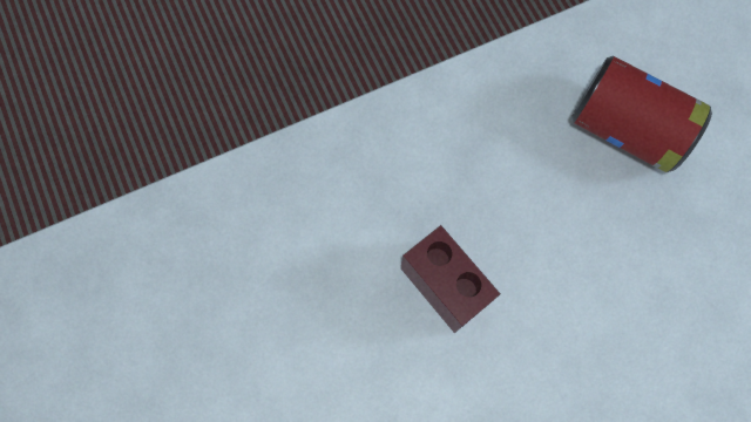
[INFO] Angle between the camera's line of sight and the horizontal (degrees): 74
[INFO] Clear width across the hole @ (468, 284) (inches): 1
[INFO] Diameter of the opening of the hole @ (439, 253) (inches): 1
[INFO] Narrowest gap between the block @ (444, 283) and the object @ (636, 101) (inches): 7
